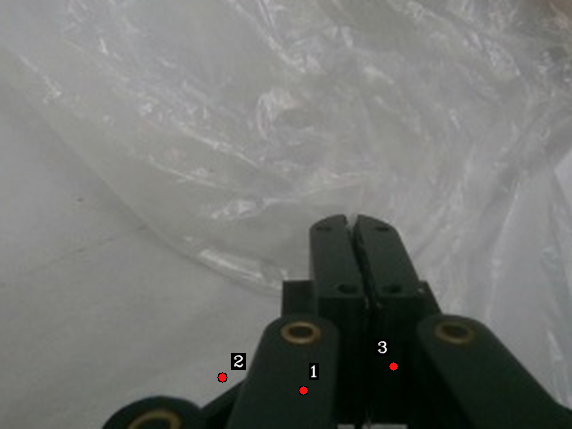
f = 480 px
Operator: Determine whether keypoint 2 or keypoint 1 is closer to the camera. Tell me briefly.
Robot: That's keypoint 1.
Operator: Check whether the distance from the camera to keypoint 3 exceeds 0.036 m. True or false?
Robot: true
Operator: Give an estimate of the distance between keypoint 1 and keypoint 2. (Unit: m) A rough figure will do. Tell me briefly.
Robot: Approximately 0.03 m.
